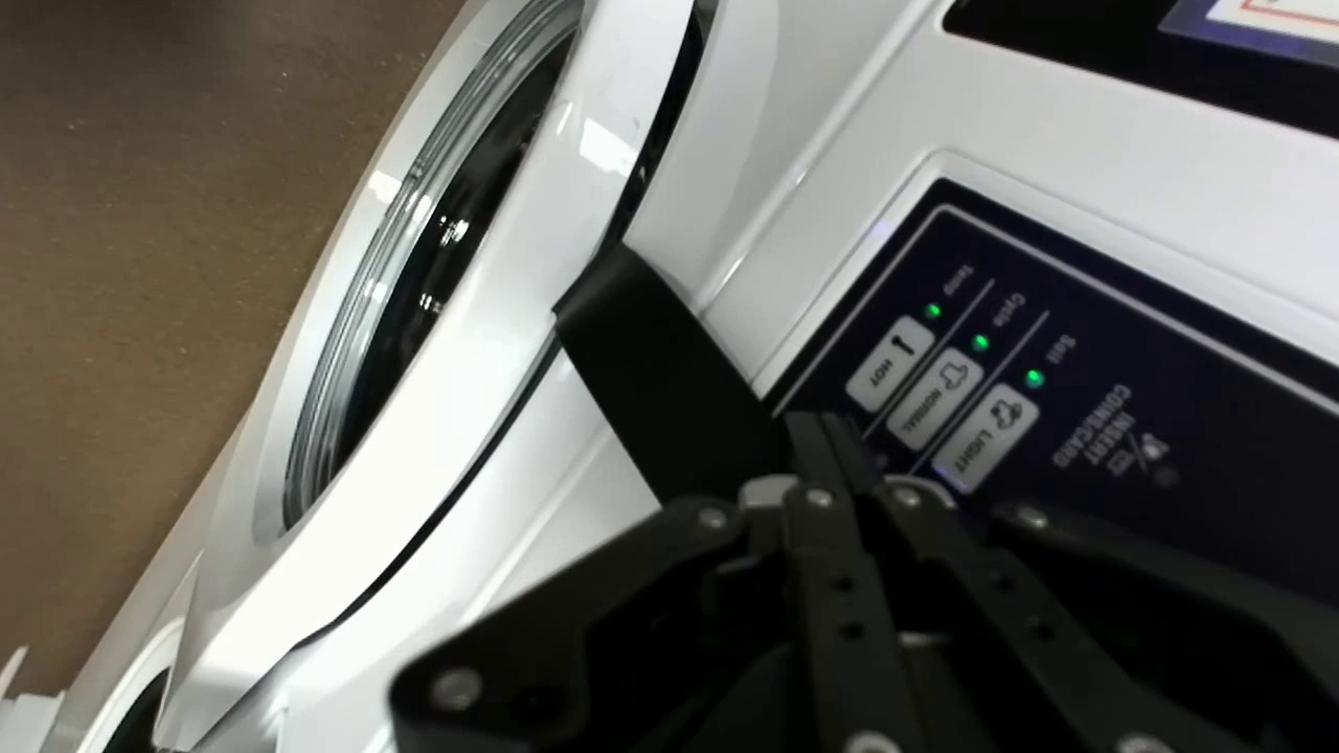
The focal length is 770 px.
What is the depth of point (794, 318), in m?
0.210
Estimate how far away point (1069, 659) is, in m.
0.083
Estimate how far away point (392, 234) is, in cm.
60.6
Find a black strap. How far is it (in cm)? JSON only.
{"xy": [671, 378], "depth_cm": 21.8}
